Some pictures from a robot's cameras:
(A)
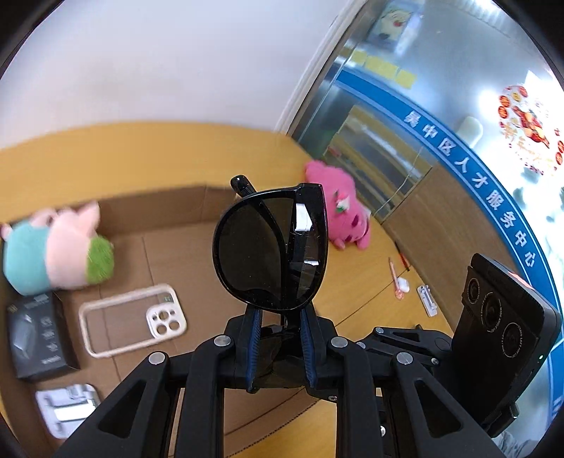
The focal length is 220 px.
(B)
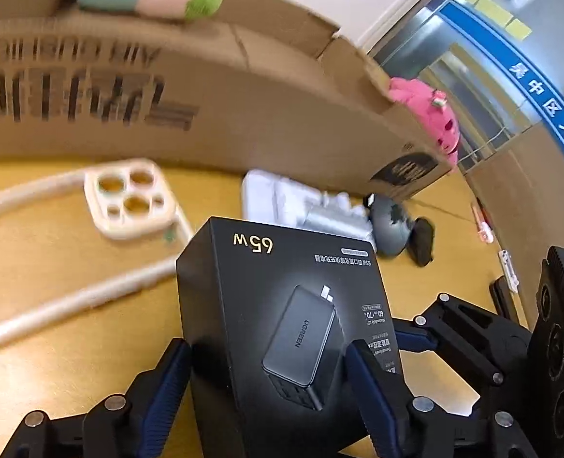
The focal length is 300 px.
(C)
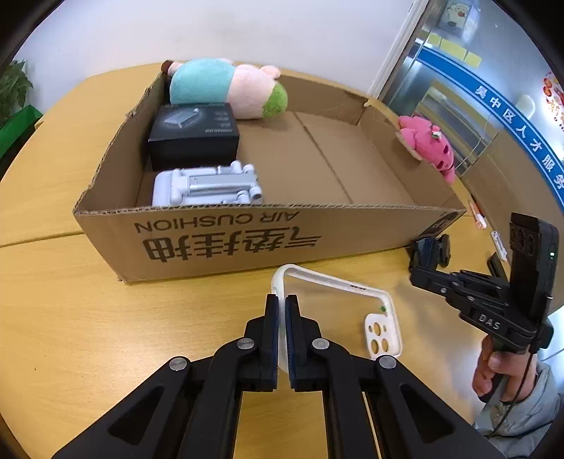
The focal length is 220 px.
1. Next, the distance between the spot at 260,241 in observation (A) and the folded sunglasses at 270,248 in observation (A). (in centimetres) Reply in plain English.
Taking depth into account, the spot at 260,241 in observation (A) and the folded sunglasses at 270,248 in observation (A) are 0.6 cm apart.
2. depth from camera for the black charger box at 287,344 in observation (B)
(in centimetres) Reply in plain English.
The distance from the camera to the black charger box at 287,344 in observation (B) is 10.6 cm.
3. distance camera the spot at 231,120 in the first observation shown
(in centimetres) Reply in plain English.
The estimated depth of the spot at 231,120 in the first observation shown from the camera is 76.9 cm.
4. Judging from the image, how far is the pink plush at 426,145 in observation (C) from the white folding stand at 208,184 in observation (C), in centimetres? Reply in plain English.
The real-world distance between the pink plush at 426,145 in observation (C) and the white folding stand at 208,184 in observation (C) is approximately 60.1 cm.
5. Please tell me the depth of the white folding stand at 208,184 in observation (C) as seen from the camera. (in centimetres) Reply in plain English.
Looking through the camera, the white folding stand at 208,184 in observation (C) is about 19.3 cm away.
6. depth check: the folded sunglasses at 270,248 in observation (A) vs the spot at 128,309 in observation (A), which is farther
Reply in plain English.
Between the spot at 128,309 in observation (A) and the folded sunglasses at 270,248 in observation (A), the one that lies farther from the camera is the spot at 128,309 in observation (A).
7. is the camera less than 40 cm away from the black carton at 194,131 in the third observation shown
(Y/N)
Y
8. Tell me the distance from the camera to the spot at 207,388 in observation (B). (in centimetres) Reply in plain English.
Seen from the camera, the spot at 207,388 in observation (B) lies at a depth of 10.2 cm.
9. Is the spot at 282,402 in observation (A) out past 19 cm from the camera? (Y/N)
Y
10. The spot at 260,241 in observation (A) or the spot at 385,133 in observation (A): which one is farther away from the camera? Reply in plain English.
Ranking the spot at 260,241 in observation (A) and the spot at 385,133 in observation (A) by depth, the farther comes out as the spot at 385,133 in observation (A).
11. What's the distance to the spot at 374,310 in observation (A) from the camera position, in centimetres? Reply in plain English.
Measured from the camera, the spot at 374,310 in observation (A) is 45.3 cm away.
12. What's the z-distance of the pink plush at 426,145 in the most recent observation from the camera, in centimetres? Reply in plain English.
Measured from the camera, the pink plush at 426,145 in the most recent observation is 46.5 cm away.
